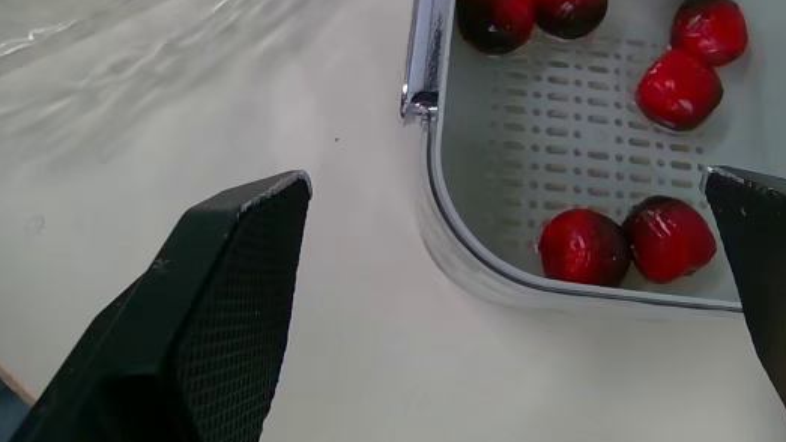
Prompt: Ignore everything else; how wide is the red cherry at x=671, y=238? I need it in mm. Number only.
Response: 27

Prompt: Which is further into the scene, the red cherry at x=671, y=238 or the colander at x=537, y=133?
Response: colander

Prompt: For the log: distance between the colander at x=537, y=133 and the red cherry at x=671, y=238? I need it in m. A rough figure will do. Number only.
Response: 0.07

